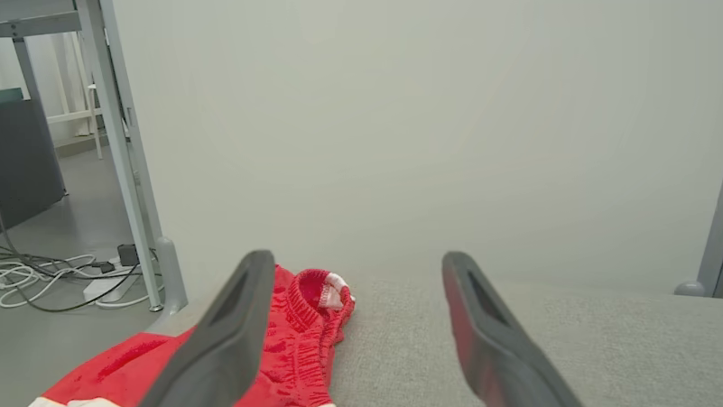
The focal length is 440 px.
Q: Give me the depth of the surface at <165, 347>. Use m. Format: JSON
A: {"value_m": 0.332}
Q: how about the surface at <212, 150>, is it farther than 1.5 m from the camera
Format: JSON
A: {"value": false}
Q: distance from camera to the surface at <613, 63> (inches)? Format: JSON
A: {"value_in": 23.4}
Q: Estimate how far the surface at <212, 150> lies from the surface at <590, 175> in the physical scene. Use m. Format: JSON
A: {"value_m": 0.639}
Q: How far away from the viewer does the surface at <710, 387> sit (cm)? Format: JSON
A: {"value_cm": 27.3}
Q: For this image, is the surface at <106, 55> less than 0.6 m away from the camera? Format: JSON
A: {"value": false}
